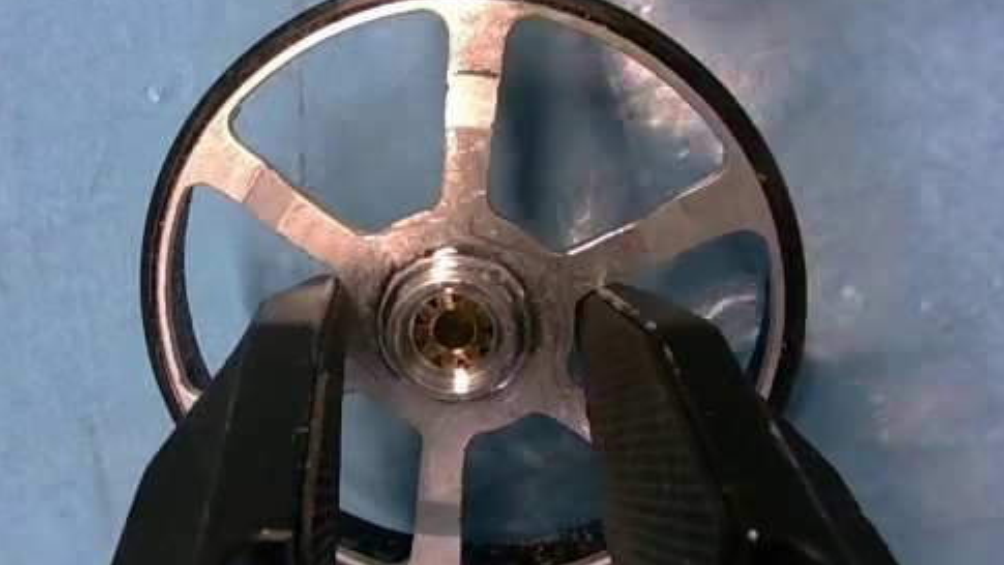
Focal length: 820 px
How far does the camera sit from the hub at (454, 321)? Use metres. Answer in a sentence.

Measured from the camera, the hub at (454, 321) is 0.108 metres away.

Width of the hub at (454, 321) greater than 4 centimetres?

Nope

